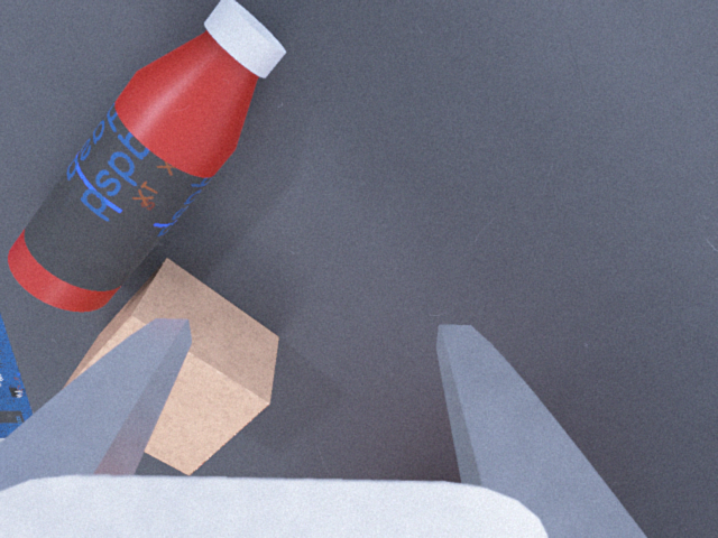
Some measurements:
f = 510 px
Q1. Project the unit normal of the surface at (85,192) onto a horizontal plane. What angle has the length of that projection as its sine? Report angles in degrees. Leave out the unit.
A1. 26

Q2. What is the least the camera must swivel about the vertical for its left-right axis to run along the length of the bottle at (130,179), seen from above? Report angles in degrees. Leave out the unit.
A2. 47

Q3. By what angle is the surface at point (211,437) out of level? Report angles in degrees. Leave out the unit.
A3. 0

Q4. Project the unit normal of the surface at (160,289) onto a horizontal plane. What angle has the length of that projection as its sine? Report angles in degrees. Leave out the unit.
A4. 90

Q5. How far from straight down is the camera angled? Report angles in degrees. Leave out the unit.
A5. 28

